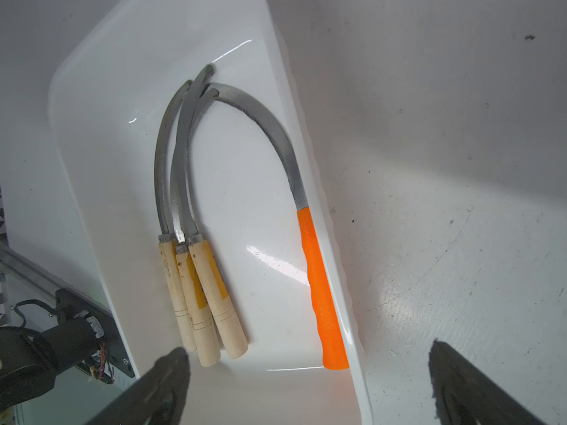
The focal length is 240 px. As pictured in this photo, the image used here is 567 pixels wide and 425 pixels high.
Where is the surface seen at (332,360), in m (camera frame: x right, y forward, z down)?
(0.044, 0.209, 0.123)

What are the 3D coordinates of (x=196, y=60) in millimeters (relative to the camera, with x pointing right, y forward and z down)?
(-80, 223, -131)

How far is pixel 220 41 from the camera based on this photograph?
8.25 inches

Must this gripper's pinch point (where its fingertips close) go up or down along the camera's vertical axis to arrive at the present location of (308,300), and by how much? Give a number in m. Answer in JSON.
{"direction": "down", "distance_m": 0.027}

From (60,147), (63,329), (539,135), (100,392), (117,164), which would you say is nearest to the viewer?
(539,135)

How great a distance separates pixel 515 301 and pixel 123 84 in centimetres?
38.9

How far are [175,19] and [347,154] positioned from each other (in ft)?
0.548

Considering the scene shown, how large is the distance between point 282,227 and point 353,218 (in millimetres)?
65

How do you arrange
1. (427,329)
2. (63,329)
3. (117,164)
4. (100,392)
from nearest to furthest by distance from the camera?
(427,329)
(117,164)
(63,329)
(100,392)

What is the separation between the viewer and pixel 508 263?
16.7cm

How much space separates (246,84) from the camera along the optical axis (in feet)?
0.702

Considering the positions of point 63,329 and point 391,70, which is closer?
point 391,70

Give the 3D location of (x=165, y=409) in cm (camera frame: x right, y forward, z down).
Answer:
(-4.1, 8.1, 6.3)

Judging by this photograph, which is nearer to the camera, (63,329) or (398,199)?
(398,199)

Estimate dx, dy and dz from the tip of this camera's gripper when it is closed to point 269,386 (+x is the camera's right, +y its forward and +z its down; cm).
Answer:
(-2.0, 15.5, 11.9)

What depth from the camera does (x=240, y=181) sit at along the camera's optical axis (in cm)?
23.5

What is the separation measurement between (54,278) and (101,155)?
28.6 centimetres

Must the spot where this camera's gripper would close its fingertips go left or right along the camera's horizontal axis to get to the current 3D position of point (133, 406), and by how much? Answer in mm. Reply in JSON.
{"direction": "left", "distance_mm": 47}

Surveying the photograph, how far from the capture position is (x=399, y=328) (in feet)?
0.661

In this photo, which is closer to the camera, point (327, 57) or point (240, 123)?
point (327, 57)

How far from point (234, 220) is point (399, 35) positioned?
7.70 inches

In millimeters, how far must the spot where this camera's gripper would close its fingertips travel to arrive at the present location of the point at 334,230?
128

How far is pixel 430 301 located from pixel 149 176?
12.03 inches

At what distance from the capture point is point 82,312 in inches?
14.56

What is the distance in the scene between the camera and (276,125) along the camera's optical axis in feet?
0.682

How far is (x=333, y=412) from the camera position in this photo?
0.197m

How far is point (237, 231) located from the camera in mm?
246
